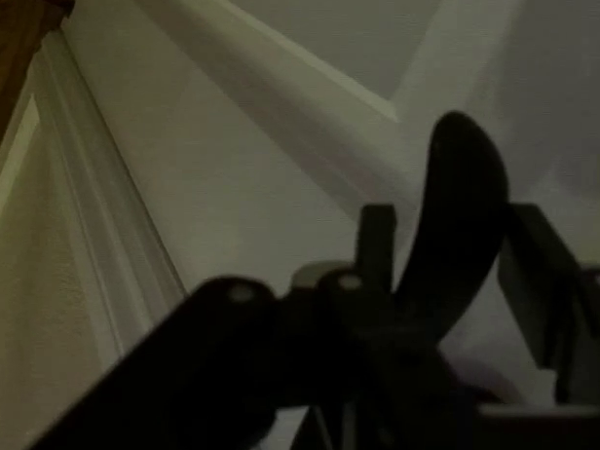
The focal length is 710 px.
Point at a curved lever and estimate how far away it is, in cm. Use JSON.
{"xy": [458, 203], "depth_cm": 16.4}
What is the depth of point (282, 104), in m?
0.381
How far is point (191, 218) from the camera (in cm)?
42.9
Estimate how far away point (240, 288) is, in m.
0.121
